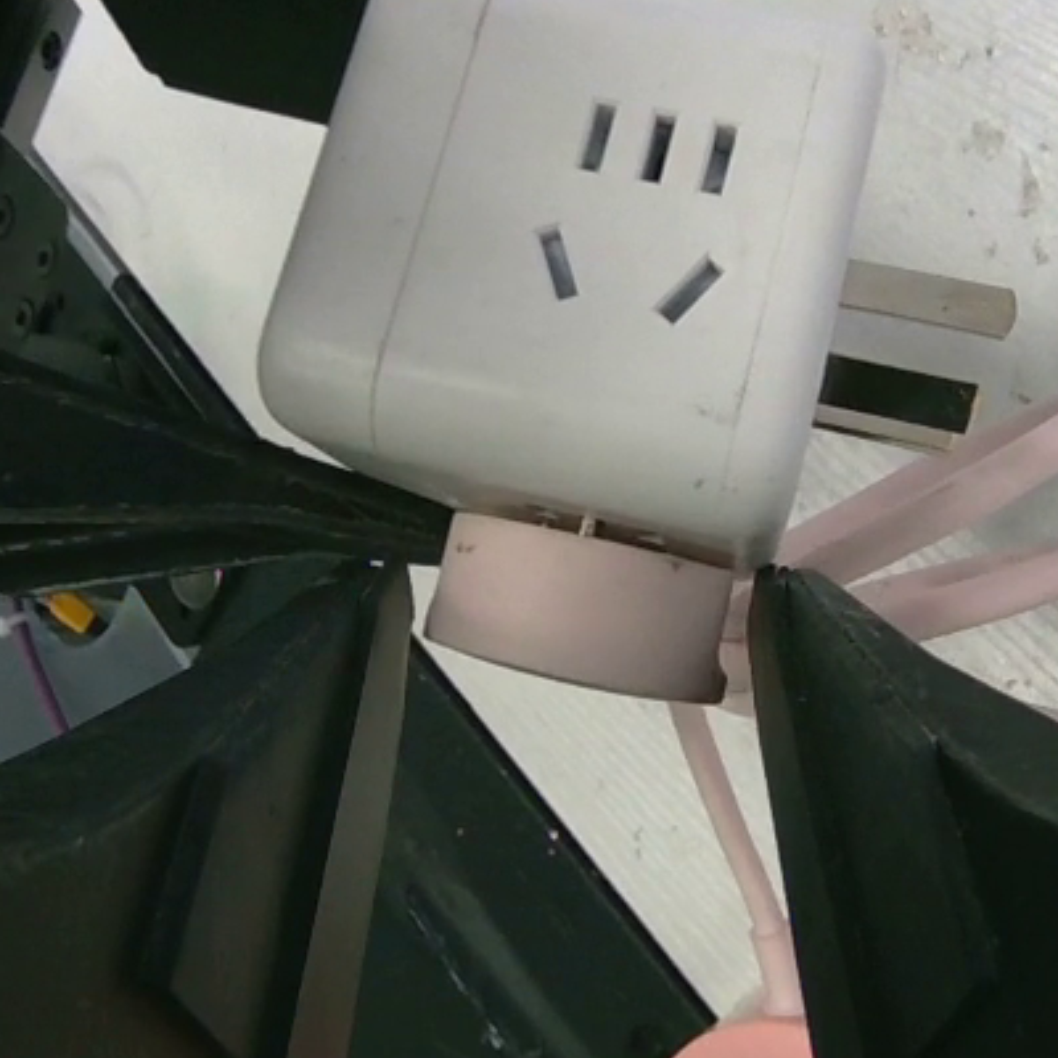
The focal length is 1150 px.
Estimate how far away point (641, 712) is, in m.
0.32
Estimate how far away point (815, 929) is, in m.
0.11
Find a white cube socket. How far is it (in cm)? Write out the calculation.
Location: (546, 334)
Endpoints: (290, 257), (818, 377)
Size in the image = sqrt((818 - 290)^2 + (377 - 257)^2) = 541 px
True size: about 5.5 cm
Depth = focal length * true size / size in the image = 1150 * 5.5 / 541 = 11.7 cm
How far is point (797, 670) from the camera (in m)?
0.12
